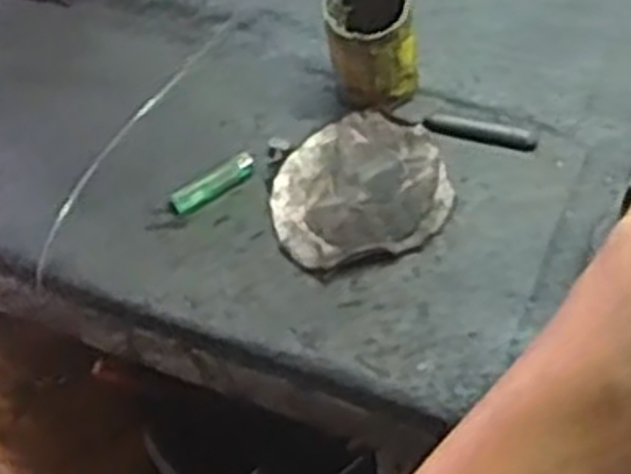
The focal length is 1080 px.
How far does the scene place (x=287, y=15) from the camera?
41.73 inches

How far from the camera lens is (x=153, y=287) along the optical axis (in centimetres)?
91.2

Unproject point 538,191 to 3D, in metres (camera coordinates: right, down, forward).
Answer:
(0.188, -0.039, 0.900)

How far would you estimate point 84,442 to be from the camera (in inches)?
52.07

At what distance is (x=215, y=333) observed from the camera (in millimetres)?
881

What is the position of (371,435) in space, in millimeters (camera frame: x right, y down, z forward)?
(46, 161, 884)

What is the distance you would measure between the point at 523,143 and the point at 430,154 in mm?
82

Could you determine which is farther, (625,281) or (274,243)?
(274,243)

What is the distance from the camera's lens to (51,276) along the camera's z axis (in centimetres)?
92.8

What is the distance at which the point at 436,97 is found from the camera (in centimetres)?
98.7

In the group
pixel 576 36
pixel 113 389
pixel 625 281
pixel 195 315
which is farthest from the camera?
pixel 113 389

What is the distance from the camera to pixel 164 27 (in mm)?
1055

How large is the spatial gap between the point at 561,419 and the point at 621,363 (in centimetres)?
2.8

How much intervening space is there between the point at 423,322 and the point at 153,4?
44.2 cm

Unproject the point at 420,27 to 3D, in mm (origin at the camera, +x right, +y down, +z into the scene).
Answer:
(102, -204, 1040)

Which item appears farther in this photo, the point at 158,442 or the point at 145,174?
the point at 158,442

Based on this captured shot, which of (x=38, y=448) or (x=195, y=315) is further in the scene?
(x=38, y=448)

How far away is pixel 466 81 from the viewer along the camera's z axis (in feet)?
3.260

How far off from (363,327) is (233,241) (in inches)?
5.66

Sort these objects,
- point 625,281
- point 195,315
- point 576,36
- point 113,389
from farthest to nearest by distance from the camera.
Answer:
point 113,389 > point 576,36 > point 195,315 > point 625,281

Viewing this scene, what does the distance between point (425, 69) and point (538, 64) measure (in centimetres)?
10.6

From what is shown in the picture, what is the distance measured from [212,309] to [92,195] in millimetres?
154

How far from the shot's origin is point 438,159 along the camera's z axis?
943 mm
